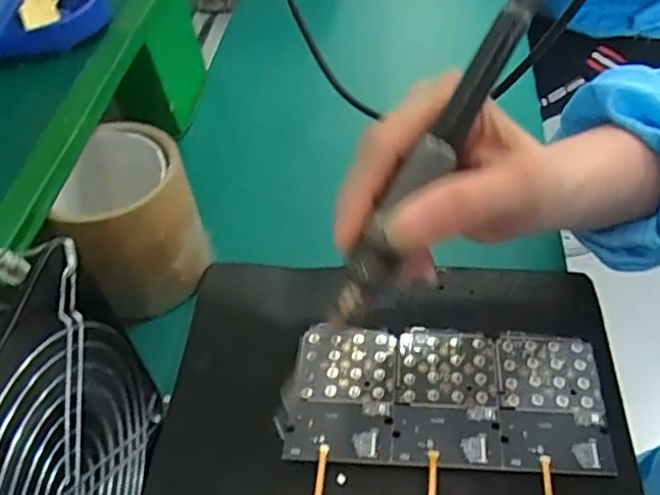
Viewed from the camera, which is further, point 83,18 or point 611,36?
point 611,36

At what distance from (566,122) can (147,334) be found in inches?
11.51

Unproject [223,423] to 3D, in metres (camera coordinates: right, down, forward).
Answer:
(-0.056, 0.093, 0.323)

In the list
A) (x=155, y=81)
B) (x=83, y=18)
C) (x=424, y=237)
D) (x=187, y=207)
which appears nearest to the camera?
(x=424, y=237)

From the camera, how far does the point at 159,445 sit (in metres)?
0.324

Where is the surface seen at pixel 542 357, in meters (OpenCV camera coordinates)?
(0.119, 0.062, 0.331)

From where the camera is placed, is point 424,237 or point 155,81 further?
point 155,81

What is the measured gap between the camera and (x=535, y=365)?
32.9 centimetres

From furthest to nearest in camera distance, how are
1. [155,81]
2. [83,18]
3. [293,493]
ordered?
1. [155,81]
2. [83,18]
3. [293,493]

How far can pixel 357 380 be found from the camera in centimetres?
33.3

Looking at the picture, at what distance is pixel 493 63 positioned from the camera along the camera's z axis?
225mm

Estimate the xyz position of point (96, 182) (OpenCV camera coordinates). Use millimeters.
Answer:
(-146, -41, 388)

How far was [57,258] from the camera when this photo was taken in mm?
235

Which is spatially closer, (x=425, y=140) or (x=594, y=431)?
(x=425, y=140)

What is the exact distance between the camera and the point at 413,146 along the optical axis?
227 mm

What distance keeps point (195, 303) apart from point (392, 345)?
133 mm

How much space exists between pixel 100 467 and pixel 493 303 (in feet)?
0.756

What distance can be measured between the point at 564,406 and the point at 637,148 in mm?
143

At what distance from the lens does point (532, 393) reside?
31.8 cm

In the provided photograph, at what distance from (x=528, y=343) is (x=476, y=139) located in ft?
0.497

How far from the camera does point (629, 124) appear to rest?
12.28 inches

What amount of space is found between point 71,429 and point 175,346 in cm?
14.7

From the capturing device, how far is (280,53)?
607mm
